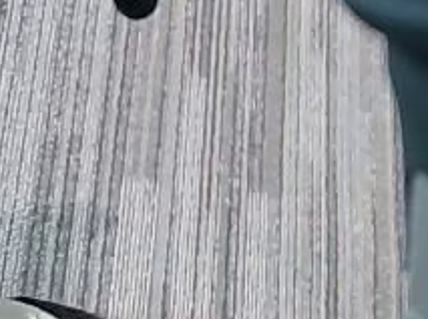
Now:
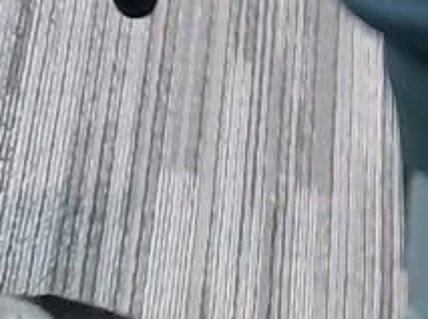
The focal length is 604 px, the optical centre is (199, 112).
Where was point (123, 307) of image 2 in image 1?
[90, 306]
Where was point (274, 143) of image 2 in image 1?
[228, 151]
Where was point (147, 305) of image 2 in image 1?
[112, 303]
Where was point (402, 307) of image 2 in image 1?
[346, 296]
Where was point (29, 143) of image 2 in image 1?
out of view
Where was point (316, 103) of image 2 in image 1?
[265, 112]
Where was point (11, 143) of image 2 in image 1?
out of view
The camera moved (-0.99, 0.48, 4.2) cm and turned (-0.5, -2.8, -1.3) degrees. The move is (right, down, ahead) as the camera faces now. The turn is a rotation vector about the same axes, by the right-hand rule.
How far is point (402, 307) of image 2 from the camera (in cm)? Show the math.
Match in image 1: (346, 296)
Lens distortion: small
With the camera's turn undone = (346, 296) rotated by (0.5, 2.8, 1.3) degrees = (373, 296)
Parallax in x = 373 - 402 = -29 px
Pixels from centre = 373 - 199 = 174 px
Depth = (focal length × move right - pixels from centre × move ahead) / parallax = (604 × (-0.99) - 174 × 4.2) / (-29) = (-597.96 - 730.8) / (-29) = -1328.76 / (-29) = 45.8 cm
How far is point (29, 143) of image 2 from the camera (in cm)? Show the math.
Match in image 1: out of view, so can't triangulate
Depth by eye ≈ 41.9 cm
